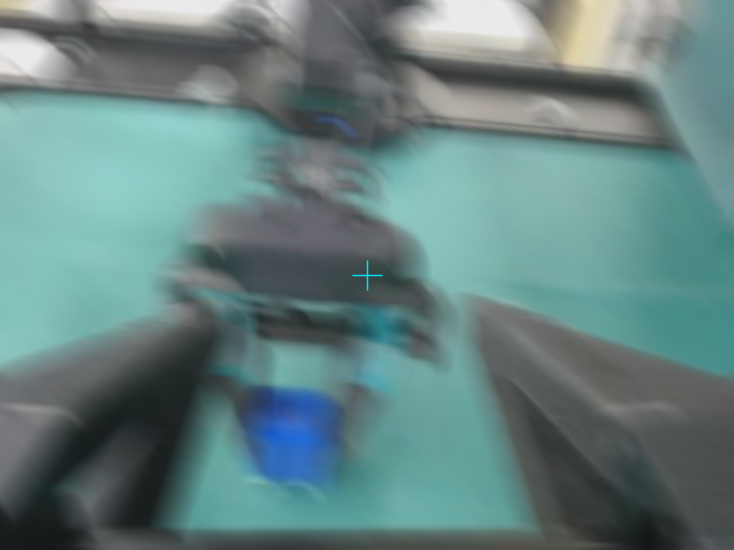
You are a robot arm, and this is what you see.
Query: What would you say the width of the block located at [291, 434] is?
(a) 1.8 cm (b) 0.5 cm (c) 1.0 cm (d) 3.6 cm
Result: d
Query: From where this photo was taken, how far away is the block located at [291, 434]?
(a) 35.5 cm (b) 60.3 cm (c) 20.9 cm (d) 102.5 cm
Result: a
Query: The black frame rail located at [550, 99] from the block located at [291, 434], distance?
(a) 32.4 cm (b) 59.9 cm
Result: b
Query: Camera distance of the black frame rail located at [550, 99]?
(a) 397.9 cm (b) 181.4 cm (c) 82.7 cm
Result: c
